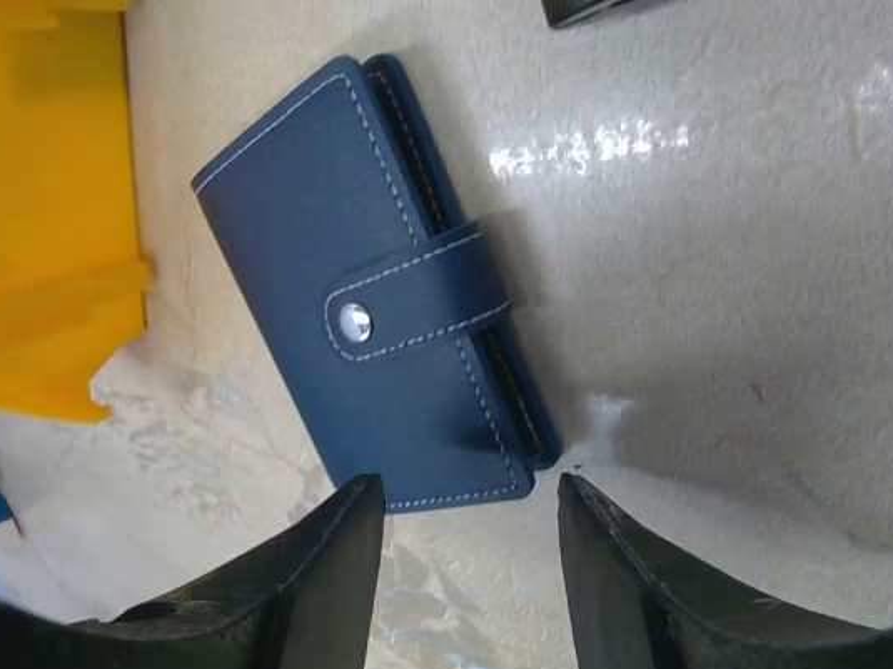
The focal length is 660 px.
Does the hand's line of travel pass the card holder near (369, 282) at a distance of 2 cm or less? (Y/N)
N
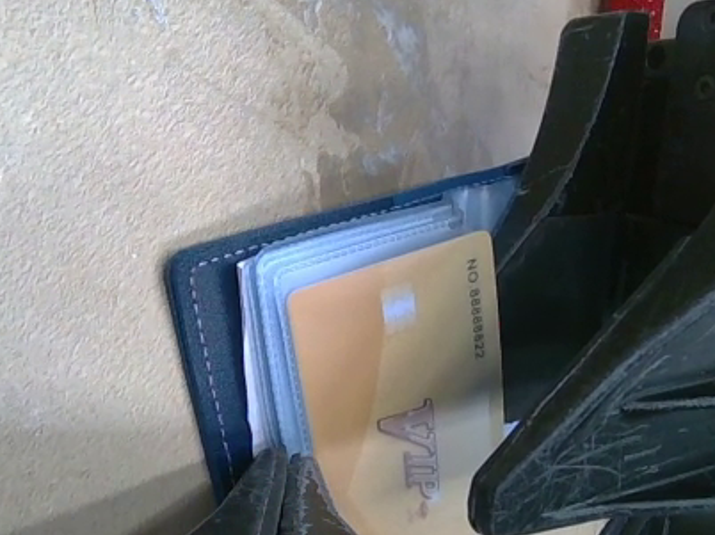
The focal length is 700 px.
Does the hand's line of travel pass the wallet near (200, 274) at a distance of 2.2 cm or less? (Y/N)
N
